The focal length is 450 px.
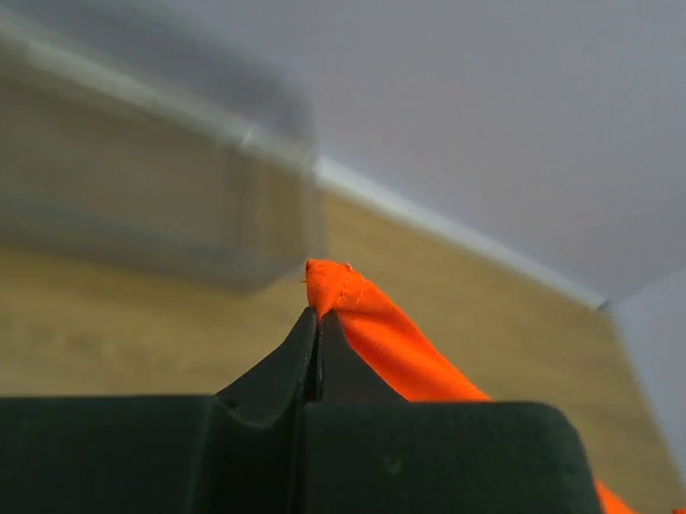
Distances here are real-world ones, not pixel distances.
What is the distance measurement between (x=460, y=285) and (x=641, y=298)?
19.00 inches

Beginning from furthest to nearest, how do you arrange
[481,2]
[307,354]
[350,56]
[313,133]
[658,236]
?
[658,236]
[313,133]
[350,56]
[481,2]
[307,354]

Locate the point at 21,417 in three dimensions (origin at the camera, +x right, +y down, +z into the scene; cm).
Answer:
(-2.4, 1.2, 3.3)

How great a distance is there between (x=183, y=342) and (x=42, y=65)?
0.345 metres

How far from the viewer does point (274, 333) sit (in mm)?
451

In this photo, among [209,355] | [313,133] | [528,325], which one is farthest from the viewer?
[528,325]

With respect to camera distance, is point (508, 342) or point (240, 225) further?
point (508, 342)

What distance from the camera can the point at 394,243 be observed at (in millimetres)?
653

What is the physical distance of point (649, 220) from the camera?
0.764 meters

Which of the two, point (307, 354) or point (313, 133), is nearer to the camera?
point (307, 354)

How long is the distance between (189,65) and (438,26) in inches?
11.62

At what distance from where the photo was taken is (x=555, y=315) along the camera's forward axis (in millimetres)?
802

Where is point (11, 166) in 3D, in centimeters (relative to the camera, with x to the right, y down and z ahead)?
(-29.6, -8.1, 39.8)

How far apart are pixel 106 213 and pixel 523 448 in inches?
18.15

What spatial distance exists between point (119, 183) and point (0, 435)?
47.3cm

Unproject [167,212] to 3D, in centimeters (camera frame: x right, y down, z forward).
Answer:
(-18.0, -4.6, 46.3)

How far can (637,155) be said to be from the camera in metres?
0.666

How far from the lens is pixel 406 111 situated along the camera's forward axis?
1.998ft

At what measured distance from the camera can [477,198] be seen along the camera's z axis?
2.373ft

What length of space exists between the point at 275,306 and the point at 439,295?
0.268m

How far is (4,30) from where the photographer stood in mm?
472

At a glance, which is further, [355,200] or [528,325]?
[528,325]

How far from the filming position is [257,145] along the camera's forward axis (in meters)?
0.610
